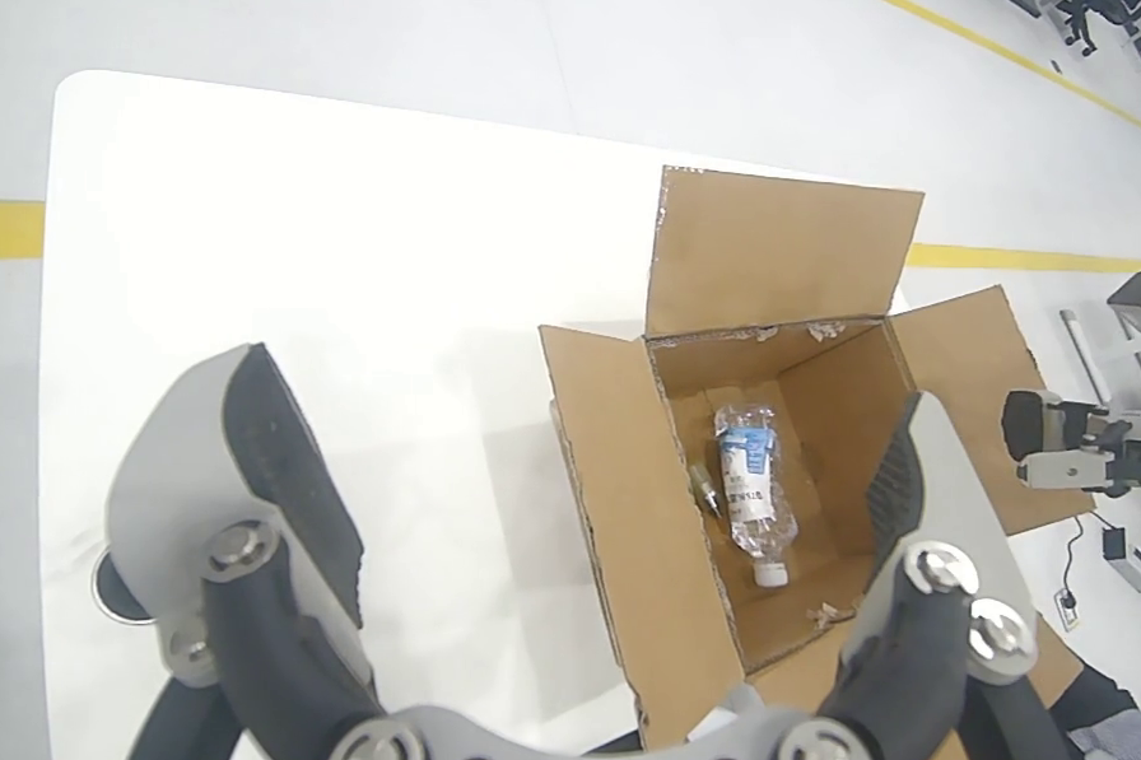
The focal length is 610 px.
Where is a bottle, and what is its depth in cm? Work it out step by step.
Position in the image: (750, 451)
Edges: (742, 404), (774, 587)
Span in pixels = sqrt((774 - 742)^2 + (587 - 404)^2) = 186 px
Actual span ≈ 17.8 cm
Depth = focal length * actual span / span in pixels = 610 * 17.8 / 186 = 58.4 cm
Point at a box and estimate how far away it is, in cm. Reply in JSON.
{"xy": [773, 278], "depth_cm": 48.6}
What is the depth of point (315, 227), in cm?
50.9
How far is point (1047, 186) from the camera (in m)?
3.478
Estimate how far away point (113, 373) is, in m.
0.400
